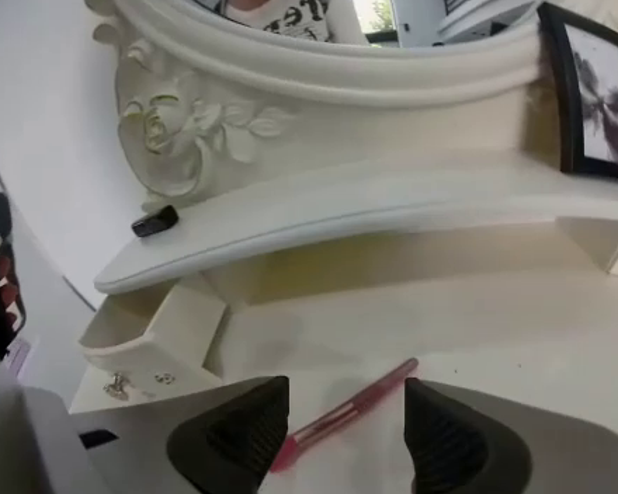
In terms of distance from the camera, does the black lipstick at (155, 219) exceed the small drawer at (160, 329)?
Yes
